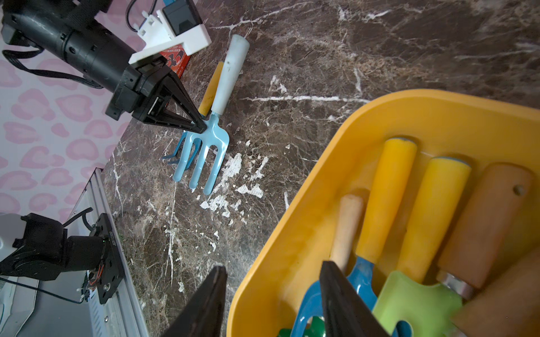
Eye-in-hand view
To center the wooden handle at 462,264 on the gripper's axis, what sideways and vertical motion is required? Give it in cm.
12.4 centimetres right, 2.1 centimetres down

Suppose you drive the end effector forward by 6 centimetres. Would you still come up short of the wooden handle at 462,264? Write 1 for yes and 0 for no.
0

